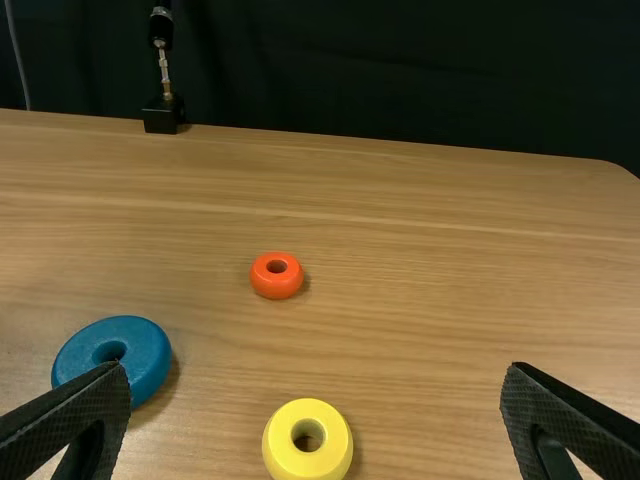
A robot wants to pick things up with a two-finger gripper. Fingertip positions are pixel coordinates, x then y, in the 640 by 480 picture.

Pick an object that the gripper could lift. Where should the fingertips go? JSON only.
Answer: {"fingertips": [[237, 281], [314, 282]]}

